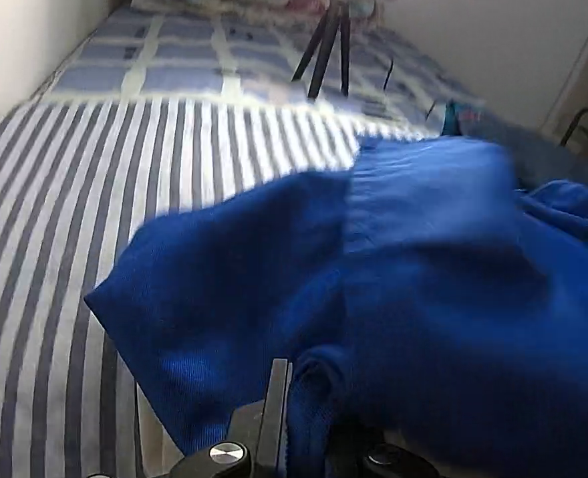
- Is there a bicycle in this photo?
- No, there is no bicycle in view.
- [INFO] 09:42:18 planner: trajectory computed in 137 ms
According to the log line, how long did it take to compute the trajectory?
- It took 137 ms to compute the trajectory.
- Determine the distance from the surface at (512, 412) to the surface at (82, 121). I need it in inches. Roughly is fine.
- Around 20in, point to point.
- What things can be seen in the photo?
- In view are a blue cloth, a striped fabric surface, a patterned fabric behind it, dark tripod-like legs, pale walls and part of a dark gripper.
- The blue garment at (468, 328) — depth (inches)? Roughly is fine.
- About 4in.
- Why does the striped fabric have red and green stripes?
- The stripes on the fabric are actually dark grey and white, not red and green.
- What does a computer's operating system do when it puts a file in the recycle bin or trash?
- It sets the file aside so that it can still be restored until the bin is emptied.
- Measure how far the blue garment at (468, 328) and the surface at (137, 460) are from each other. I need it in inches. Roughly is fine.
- 8in or so.
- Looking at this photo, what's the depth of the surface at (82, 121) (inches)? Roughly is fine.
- I'd say 17in.
